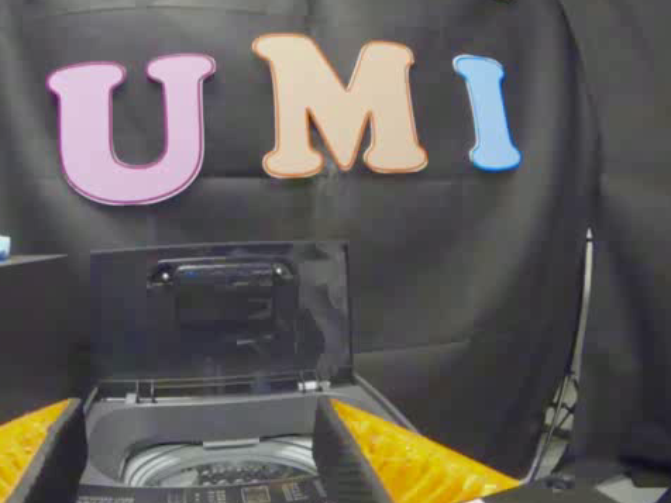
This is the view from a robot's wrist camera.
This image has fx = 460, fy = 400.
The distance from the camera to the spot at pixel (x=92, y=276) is 51.7 cm.
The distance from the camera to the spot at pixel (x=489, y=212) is 94.8 cm.
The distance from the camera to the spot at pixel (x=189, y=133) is 74.4 cm.
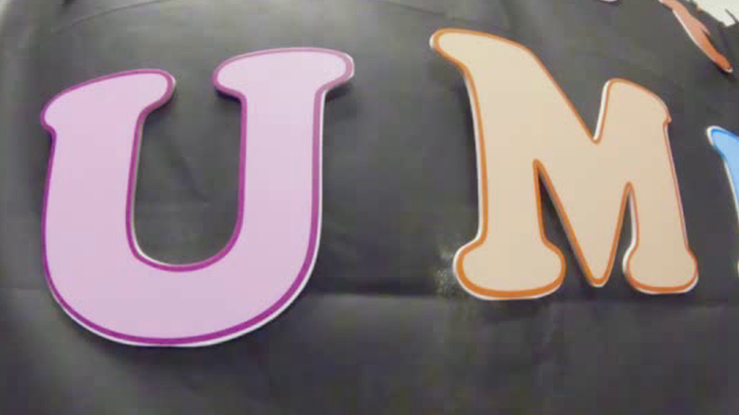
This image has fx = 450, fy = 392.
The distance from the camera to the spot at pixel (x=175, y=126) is 38.1 cm.
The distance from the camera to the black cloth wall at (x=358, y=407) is 31.5 cm.
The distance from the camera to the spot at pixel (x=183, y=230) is 34.9 cm.
